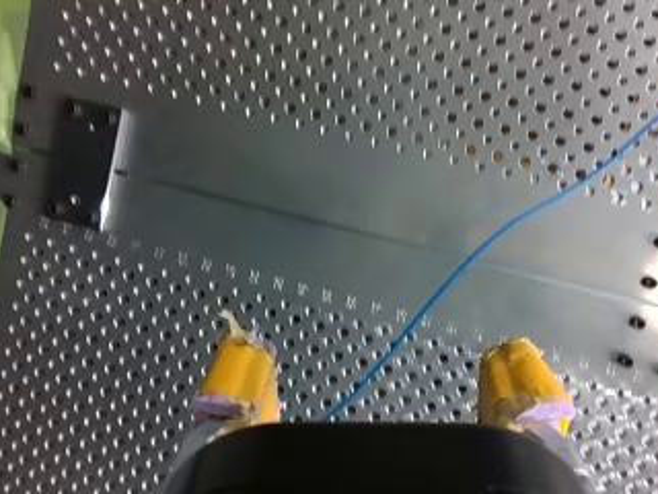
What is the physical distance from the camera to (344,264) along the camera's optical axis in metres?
0.475

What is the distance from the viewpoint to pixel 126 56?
49.7 cm

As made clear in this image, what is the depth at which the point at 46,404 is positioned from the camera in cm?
53.3

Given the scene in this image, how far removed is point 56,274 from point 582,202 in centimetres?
41.6

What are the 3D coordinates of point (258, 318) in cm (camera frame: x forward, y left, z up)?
(49.2, 5.6, -5.6)

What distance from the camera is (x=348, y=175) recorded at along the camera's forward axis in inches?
18.50

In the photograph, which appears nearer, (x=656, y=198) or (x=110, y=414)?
(x=656, y=198)

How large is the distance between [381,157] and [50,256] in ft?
0.923

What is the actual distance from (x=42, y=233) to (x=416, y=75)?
0.325 metres

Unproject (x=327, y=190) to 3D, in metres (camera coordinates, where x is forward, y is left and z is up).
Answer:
(0.474, 0.001, 0.043)

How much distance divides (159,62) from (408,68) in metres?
0.192

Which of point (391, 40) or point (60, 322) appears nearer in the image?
point (391, 40)

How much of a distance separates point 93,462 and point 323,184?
0.999 ft

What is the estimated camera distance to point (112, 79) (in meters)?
0.500

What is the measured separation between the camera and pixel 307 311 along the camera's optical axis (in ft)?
1.591

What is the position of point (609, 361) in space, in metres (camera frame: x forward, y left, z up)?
(0.442, -0.206, -0.084)

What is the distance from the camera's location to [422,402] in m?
0.472

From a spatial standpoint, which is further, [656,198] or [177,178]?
[177,178]

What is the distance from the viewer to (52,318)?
52.6 cm

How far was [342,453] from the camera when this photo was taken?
9.0cm

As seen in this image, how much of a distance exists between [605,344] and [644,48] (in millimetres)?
211
